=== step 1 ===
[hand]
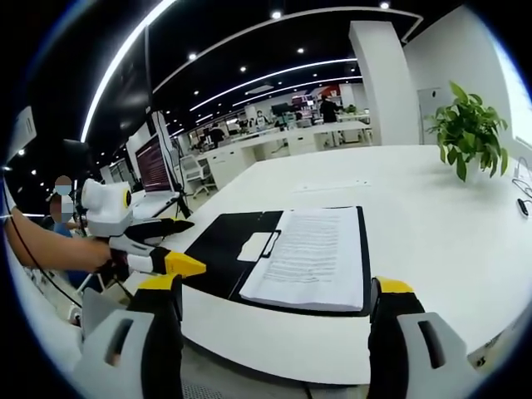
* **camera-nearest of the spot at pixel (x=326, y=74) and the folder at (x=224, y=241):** The folder at (x=224, y=241).
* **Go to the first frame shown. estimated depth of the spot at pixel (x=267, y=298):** 27 cm.
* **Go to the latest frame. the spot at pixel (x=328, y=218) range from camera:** 43 cm.
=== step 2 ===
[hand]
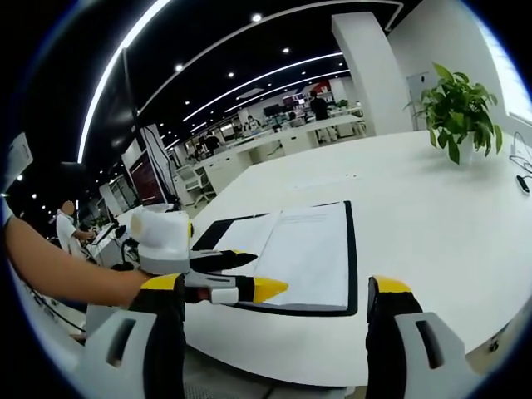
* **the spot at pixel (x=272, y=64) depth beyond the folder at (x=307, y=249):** 359 cm.
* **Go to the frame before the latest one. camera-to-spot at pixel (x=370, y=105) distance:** 226 cm.
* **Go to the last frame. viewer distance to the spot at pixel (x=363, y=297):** 21 cm.
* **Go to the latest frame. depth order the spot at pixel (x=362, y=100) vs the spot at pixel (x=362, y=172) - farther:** The spot at pixel (x=362, y=100).
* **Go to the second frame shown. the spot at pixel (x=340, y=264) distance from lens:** 28 cm.
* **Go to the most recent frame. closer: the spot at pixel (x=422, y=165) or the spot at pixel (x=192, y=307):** The spot at pixel (x=192, y=307).
